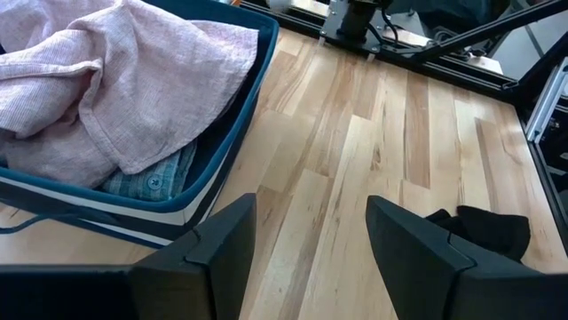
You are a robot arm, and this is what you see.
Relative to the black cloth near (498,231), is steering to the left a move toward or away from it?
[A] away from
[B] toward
A
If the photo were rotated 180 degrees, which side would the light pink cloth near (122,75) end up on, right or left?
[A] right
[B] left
A
